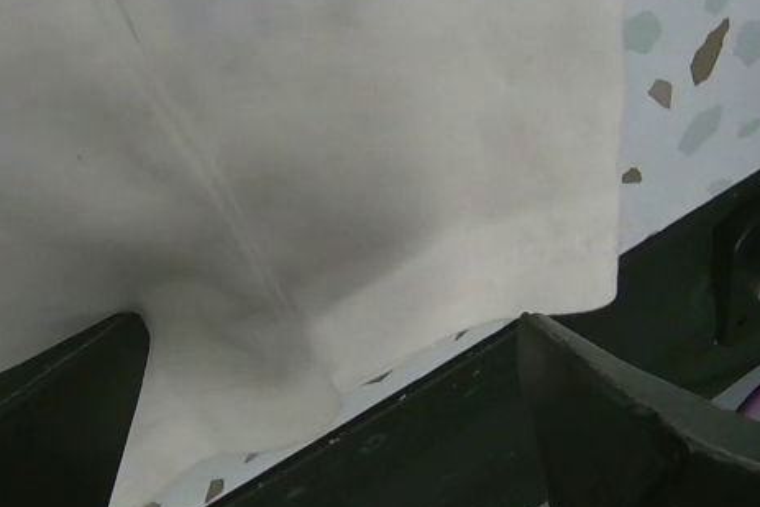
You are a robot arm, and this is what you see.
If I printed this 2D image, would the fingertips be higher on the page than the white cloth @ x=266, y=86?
No.
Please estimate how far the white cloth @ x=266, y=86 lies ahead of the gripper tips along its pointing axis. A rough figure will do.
Around 3 centimetres to go.
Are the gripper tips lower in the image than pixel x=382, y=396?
No.
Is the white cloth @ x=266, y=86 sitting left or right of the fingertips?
Left for the white cloth @ x=266, y=86.
